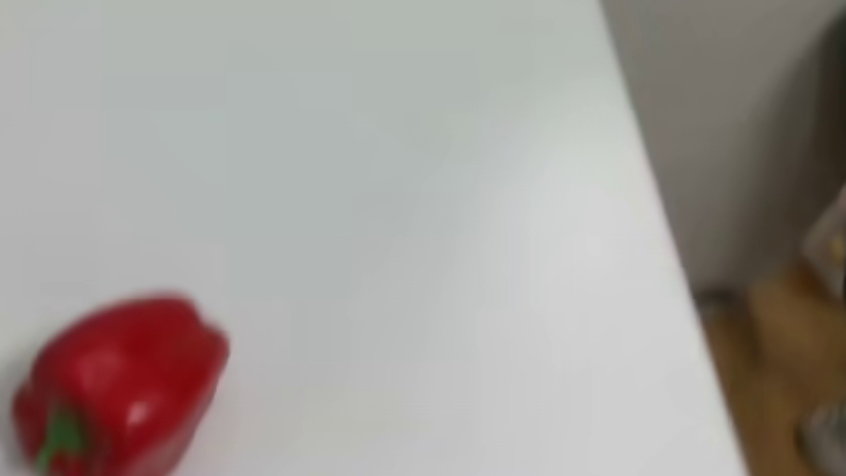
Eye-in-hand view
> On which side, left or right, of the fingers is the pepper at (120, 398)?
Left.
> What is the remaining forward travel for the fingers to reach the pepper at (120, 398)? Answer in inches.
~11.9 in.
